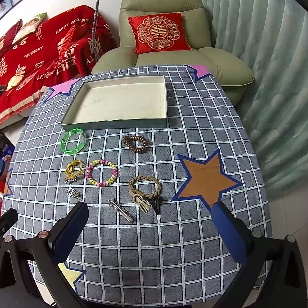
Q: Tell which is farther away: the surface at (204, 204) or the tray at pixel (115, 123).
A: tray at pixel (115, 123)
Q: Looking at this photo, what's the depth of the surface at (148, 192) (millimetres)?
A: 280
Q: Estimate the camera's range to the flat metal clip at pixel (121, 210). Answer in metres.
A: 0.26
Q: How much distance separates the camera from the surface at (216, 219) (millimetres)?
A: 96
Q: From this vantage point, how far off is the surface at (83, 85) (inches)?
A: 17
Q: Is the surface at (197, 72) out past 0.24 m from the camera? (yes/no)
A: yes
